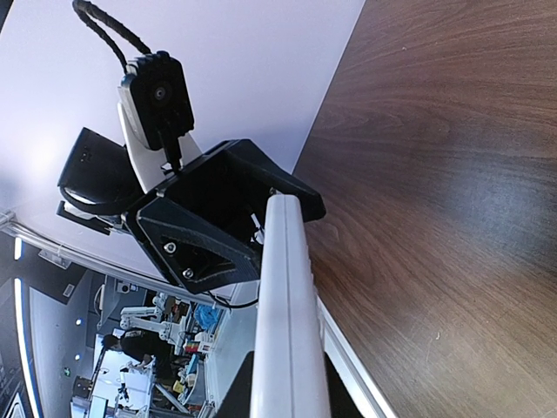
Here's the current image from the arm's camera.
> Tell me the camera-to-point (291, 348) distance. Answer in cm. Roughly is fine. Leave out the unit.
6
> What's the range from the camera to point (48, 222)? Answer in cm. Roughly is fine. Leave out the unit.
65
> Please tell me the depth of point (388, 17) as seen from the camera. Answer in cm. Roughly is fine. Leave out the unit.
48
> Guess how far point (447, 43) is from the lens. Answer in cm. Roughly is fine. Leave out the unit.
31
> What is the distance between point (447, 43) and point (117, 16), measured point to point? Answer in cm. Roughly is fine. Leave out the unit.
72
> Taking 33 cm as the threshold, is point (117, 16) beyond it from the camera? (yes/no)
Yes
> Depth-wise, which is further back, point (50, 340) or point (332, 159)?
point (50, 340)
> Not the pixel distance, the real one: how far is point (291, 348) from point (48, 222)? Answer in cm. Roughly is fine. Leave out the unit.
88
